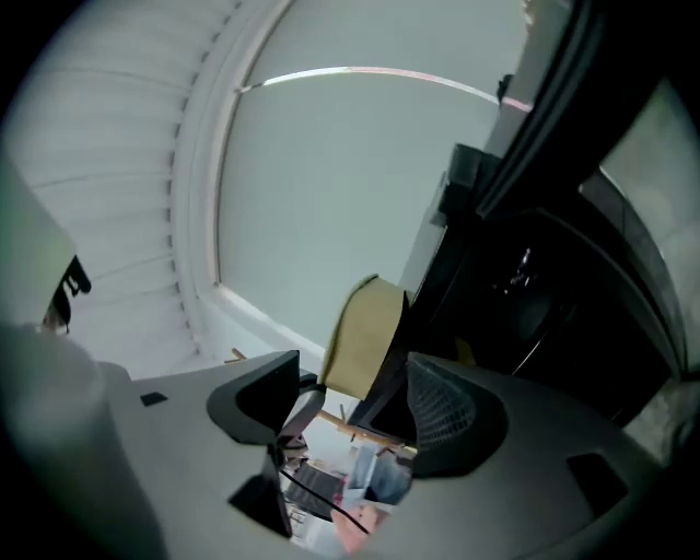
Input: Range to pixel (236, 219)? (in metres)
Output: 1.068 m.
Input: Is it the point @ (361, 340) or pixel (288, 329) that's farther from the camera?
Output: pixel (288, 329)
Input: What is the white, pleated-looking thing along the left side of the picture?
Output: It looks like a hanging white curtain or folded fabric.
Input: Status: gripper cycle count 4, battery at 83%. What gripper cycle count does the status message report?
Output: The gripper cycle count is 4.
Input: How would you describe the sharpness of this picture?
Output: Somewhat soft and hazy, with fisheye distortion.
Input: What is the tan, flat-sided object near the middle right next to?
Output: It is next to a large black object on its right.
Input: How far is pixel (422, 191) from me, looking through this camera? (in metres)
Output: Looks like 0.662 m.
